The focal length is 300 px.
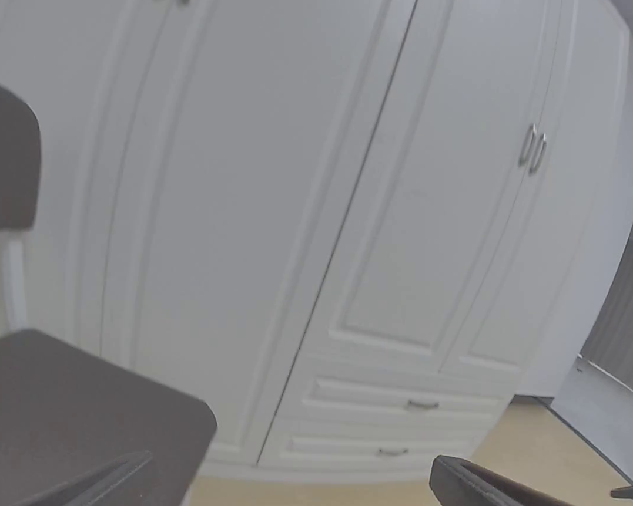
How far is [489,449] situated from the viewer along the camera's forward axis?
3.847ft

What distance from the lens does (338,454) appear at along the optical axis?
0.720 m

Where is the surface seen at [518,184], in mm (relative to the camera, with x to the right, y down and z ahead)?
(481, -179, 667)

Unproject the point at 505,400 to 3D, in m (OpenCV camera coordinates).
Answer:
(0.655, 0.468, 0.863)

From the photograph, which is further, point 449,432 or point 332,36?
point 449,432

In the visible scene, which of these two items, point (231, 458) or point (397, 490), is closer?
point (231, 458)

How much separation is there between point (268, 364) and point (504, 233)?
0.634 meters

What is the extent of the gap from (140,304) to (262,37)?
513mm

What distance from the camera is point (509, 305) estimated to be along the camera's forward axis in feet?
2.466

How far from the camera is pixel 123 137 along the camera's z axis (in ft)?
1.439

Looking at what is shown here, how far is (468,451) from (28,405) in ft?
4.056

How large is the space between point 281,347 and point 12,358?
0.475m

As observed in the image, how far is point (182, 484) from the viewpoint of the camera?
0.772 feet

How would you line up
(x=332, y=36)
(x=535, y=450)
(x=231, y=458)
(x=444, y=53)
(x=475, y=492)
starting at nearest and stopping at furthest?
1. (x=475, y=492)
2. (x=332, y=36)
3. (x=444, y=53)
4. (x=231, y=458)
5. (x=535, y=450)

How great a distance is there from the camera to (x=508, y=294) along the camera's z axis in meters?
0.741

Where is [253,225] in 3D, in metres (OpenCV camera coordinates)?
(-0.109, -0.051, 0.531)

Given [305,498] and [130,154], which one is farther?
[305,498]

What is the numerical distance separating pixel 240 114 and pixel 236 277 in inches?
11.16

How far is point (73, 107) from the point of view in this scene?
1.316ft

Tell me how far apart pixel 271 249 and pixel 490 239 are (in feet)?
1.677

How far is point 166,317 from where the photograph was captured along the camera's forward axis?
52.2 centimetres

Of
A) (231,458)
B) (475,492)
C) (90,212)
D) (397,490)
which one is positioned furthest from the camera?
(397,490)

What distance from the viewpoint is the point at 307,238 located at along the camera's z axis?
56.2 cm
